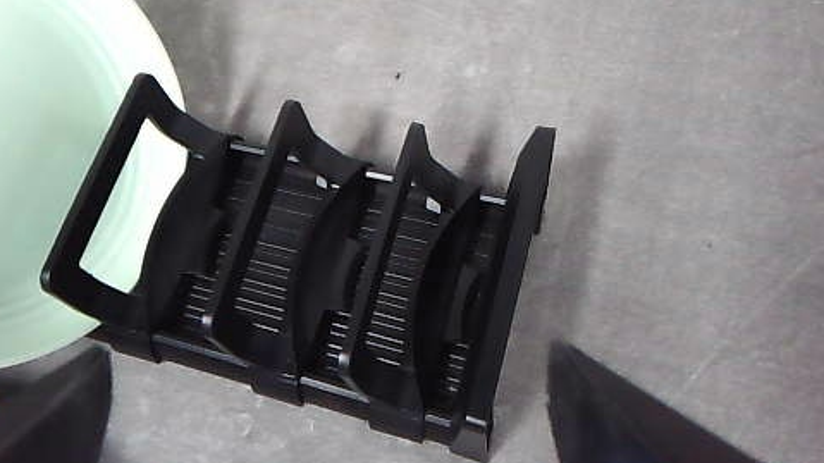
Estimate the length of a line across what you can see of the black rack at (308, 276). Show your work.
True size ≈ 17.8 cm
Edge pixels: (77, 197), (517, 295)
Size in the image = √((517 - 77)² + (295 - 197)²) = 451 px
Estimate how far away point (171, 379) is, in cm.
36.2
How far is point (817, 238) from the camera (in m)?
0.34
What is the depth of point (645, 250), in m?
0.35
